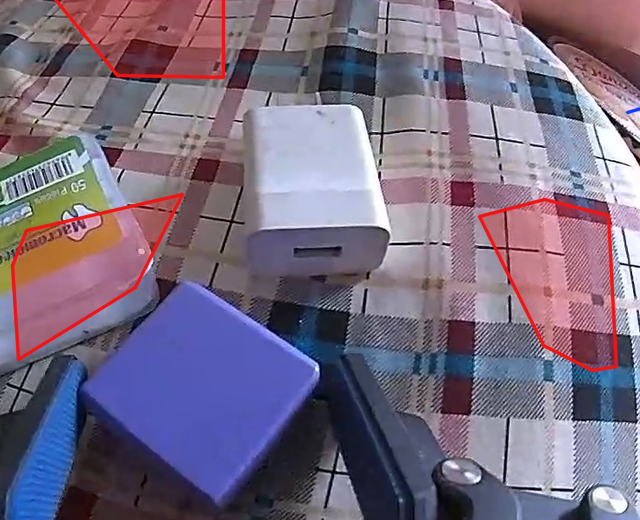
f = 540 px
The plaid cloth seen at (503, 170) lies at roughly 0.16m from the camera.
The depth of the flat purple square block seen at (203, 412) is 0.11m.
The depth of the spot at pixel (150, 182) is 0.16m.
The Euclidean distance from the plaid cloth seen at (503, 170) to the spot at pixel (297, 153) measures 0.07m.
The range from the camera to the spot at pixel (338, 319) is 0.14m.
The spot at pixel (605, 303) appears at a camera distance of 0.14m.
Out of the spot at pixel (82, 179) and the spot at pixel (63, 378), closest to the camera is the spot at pixel (63, 378).
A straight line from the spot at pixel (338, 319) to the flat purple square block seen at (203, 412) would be 0.05m long.
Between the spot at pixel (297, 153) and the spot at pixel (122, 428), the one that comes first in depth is the spot at pixel (122, 428).
